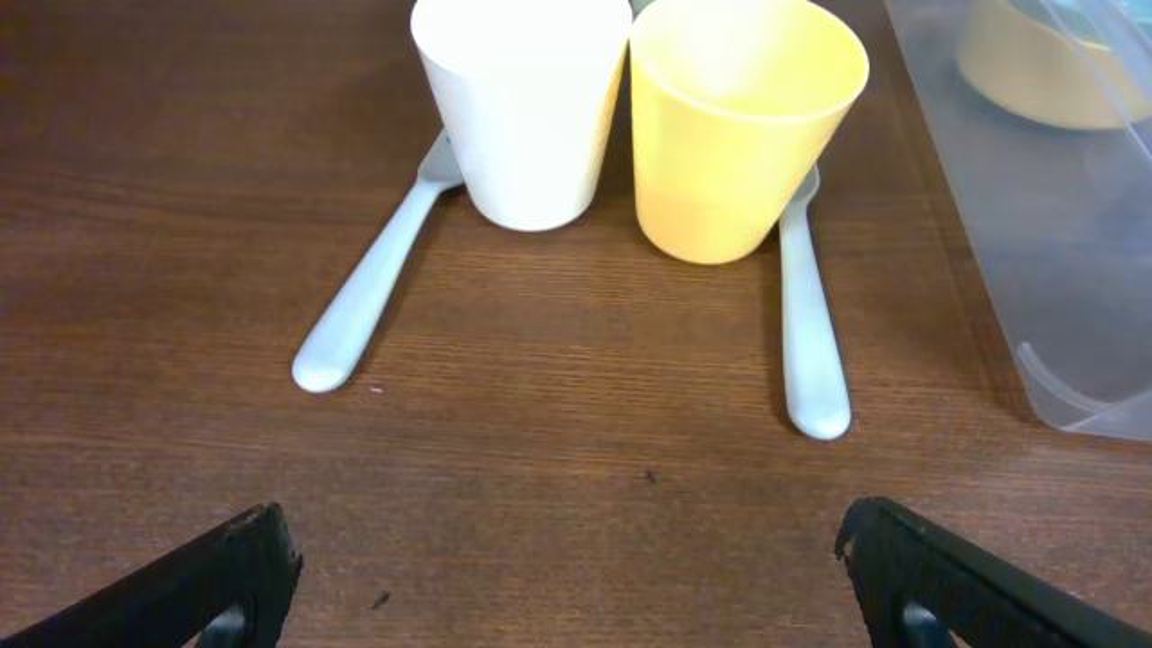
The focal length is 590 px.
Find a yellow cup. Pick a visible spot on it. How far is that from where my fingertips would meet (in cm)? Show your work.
Where the fingertips would meet: at (572, 532), depth ≈ 9.5 cm
Yellow cup: at (749, 65), depth ≈ 22.3 cm
Ahead = object depth - fingertip depth = 22.3 - 9.5 = 12.8 cm
Right of the fingertips ≈ 6.7 cm
Down from the fingertips ≈ -13.4 cm
Straight-line distance = √(ahead² + right² + down²) = √(12.8² + 6.7² + (-13.4)²) = 19.7 cm
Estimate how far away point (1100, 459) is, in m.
0.202
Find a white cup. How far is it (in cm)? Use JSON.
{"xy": [537, 168], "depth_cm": 21.8}
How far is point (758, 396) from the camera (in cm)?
21.4
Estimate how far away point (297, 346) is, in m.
0.225
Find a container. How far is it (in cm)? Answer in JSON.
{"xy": [1030, 69], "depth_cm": 26.9}
